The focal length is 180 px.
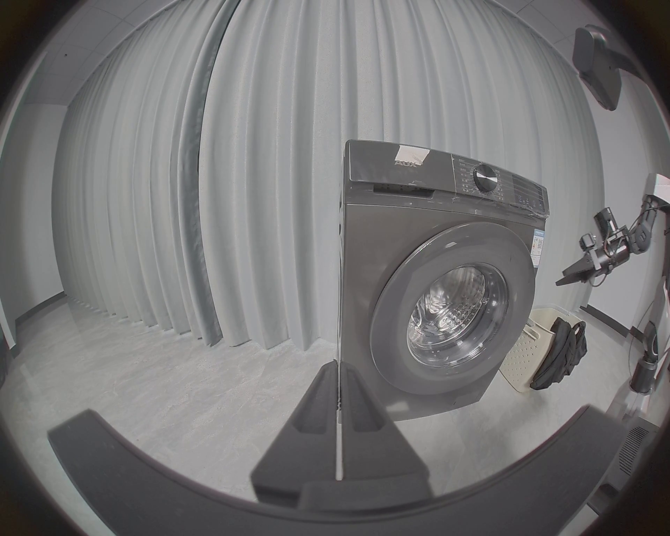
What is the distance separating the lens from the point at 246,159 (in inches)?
25.42

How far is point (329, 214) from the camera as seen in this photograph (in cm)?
79.0

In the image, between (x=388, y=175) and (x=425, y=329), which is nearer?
(x=388, y=175)

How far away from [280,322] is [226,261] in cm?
42.6

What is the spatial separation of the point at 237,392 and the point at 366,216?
33.72 inches

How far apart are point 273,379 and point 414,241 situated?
819mm

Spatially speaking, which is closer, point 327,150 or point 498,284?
point 498,284

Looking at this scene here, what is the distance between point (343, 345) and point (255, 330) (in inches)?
27.59

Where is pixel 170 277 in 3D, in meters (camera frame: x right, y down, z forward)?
(-0.953, 0.059, 0.835)

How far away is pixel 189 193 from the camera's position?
2.250 feet

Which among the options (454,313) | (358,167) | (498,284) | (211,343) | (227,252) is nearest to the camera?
(358,167)

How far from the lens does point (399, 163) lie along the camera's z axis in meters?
0.30

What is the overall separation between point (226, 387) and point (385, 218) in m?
0.91

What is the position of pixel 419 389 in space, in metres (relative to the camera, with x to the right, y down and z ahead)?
(0.241, 0.345, 0.422)

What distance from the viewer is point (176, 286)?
86.1 centimetres

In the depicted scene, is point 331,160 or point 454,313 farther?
point 331,160

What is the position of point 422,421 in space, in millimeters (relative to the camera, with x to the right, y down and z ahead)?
(335, 581, 512)

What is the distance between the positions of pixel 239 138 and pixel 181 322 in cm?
111.1

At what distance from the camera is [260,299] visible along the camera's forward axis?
0.84 metres

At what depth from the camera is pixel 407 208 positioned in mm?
324

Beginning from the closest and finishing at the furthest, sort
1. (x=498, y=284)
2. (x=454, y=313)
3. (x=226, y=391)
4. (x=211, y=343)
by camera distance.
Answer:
1. (x=498, y=284)
2. (x=454, y=313)
3. (x=226, y=391)
4. (x=211, y=343)

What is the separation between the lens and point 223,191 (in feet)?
2.38

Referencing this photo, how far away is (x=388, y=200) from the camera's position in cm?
32.1
